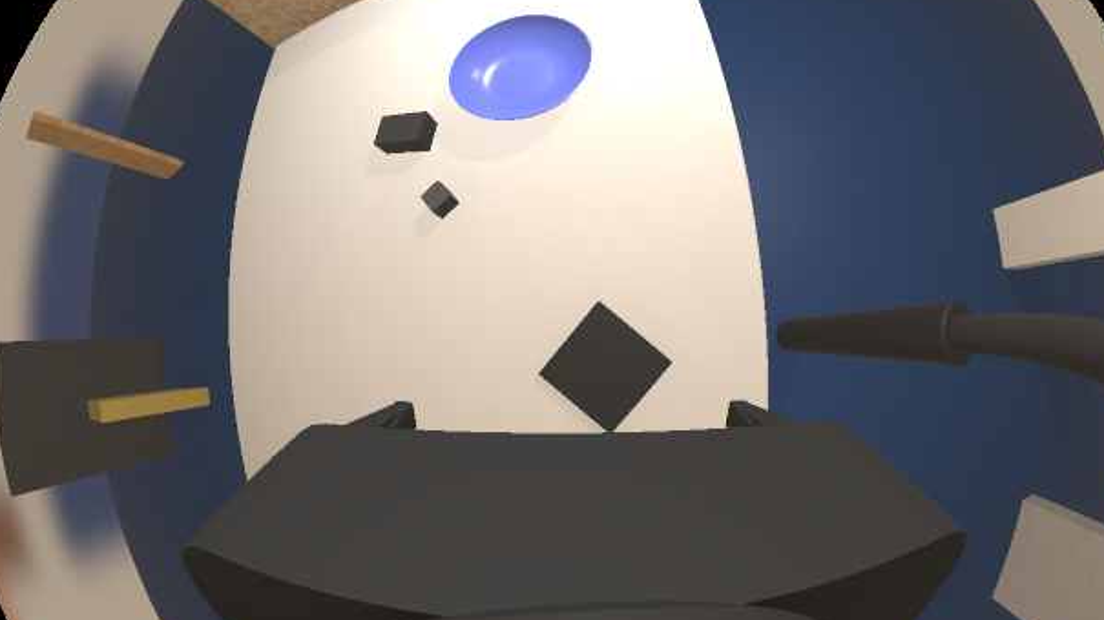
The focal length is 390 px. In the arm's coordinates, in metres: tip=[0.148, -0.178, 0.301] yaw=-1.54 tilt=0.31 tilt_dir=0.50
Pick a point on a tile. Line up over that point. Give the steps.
Tile: at (604, 367)
Going straight down, the gripper lands at: (604, 363)
Gap right in the picture: about 0.000 m
Gap up in the picture: about -0.003 m
Picture right, in the arm's axes = (cos(yaw), sin(yaw)) = (cos(-1.54), sin(-1.54)) = (0.031, -1.000)
Picture up, in the arm's axes = (-sin(yaw), cos(yaw)) = (1.000, 0.031)
Move = gap right * picture right + gap up * picture up = 0.000 * (0.031, -1.000) + (-0.003) * (1.000, 0.031) = (-0.003, 0.000) m
Goal = tip + move = (0.148, -0.178) + (-0.003, 0.000) = (0.145, -0.178) m
Length of the move = sqrt((-0.003)^2 + 0.000^2) = 0.003 m
Lined up already (within 0.02 m)? 0.003 < 0.02, so yes
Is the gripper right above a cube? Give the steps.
Cube: at (440, 199)
Going straight down, the gripper lands at: (604, 363)
Gap right in the picture: about -0.185 m
Gap up in the picture: about 0.188 m
Picture right, in the arm's axes = (cos(yaw), sin(yaw)) = (cos(-1.54), sin(-1.54)) = (0.031, -1.000)
Picture up, in the arm's axes = (-sin(yaw), cos(yaw)) = (1.000, 0.031)
Move = gap right * picture right + gap up * picture up = -0.185 * (0.031, -1.000) + 0.188 * (1.000, 0.031) = (0.182, 0.191) m
Goal = tip + move = (0.148, -0.178) + (0.182, 0.191) = (0.330, 0.013) m
Length of the move = sqrt(0.182^2 + 0.191^2) = 0.264 m
Lined up (within 0.02 m)? 0.264 >= 0.02, so no
